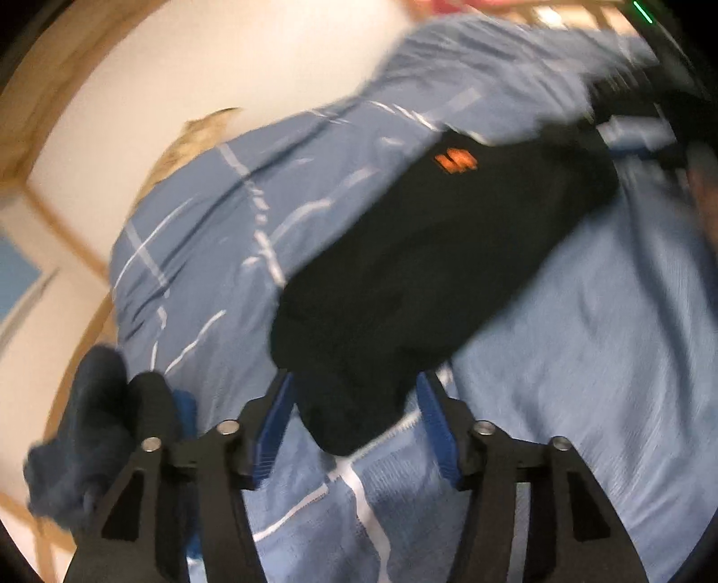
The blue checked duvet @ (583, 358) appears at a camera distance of 10.3 cm.
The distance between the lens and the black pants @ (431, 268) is 17.9 cm.
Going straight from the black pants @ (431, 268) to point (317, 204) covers 22.2 cm.
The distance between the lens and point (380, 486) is 12.3 cm.
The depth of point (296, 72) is 77.5 cm.
